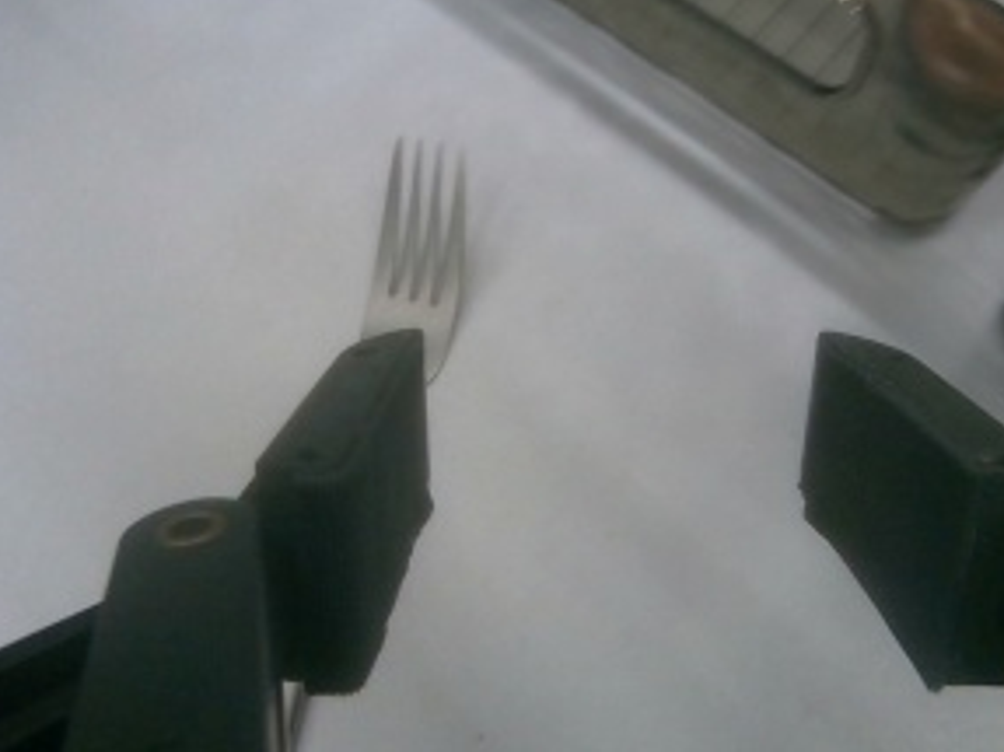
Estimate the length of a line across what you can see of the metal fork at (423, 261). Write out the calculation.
Actual span ≈ 2.3 cm
Edges: (379, 254), (462, 268)
Apparent span = √((462 - 379)² + (268 - 254)²) = 84 px
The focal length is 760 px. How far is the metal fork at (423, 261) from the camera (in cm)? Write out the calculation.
Distance = focal length × actual span / apparent span = 760 × 2.3 / 84 = 20.8 cm
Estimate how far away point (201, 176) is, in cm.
21.8
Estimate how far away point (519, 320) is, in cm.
19.7
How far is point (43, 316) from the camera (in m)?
0.210
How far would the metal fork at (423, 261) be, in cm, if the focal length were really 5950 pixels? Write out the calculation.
Distance = focal length × actual span / apparent span = 5950 × 2.3 / 84 = 162.9 cm
